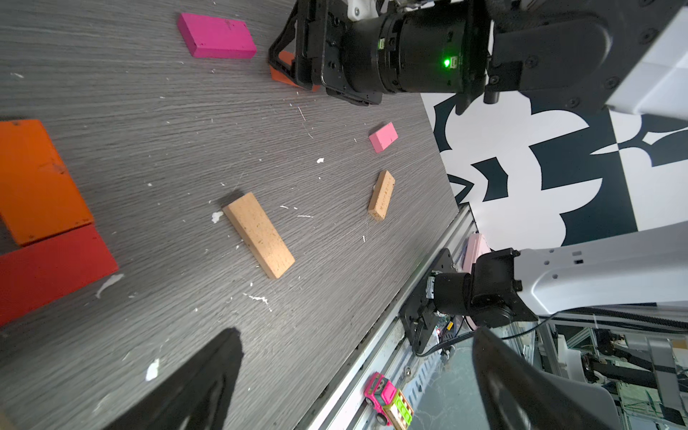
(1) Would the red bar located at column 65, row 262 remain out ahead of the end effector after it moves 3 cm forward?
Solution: yes
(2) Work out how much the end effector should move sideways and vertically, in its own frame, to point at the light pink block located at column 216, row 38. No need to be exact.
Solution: 12 cm to the left / 12 cm up
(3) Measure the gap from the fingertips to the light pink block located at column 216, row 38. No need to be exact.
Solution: ~26 cm
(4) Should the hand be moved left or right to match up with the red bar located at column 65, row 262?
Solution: left
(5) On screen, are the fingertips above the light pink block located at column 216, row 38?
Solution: no
